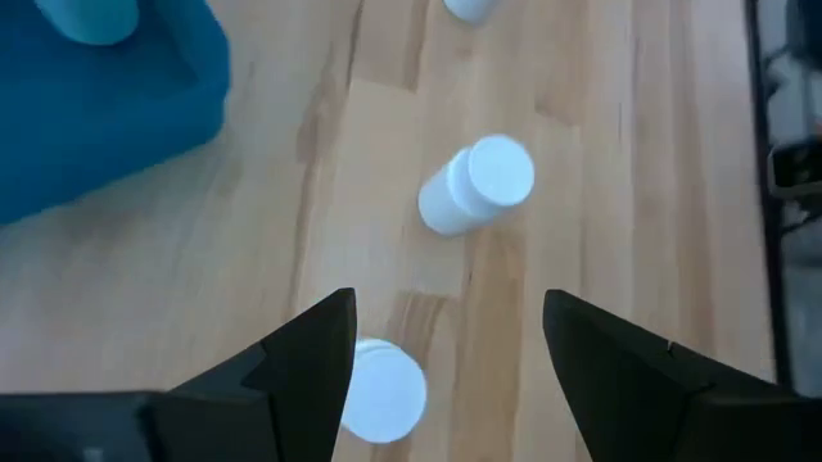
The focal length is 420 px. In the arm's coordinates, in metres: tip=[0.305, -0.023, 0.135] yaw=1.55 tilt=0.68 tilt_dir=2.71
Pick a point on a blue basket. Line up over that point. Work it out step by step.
Blue basket: at (67, 114)
Where the gripper would land: (359, 329)
Error right in the picture ≈ -0.153 m
Error up in the picture ≈ 0.102 m
Picture right, in the arm's axes = (cos(yaw), sin(yaw)) = (cos(1.55), sin(1.55)) = (0.021, 1.000)
Picture up, in the arm's axes = (-sin(yaw), cos(yaw)) = (-1.000, 0.021)
Move = error right · picture right + error up · picture up = -0.153 · (0.021, 1.000) + 0.102 · (-1.000, 0.021) = (-0.105, -0.151) m
Goal = tip + move = (0.305, -0.023) + (-0.105, -0.151) = (0.200, -0.174) m
Distance to move = √((-0.105)² + (-0.151)²) = 0.184 m
Already lined up (within 0.02 m)? 0.184 ≥ 0.02, so no
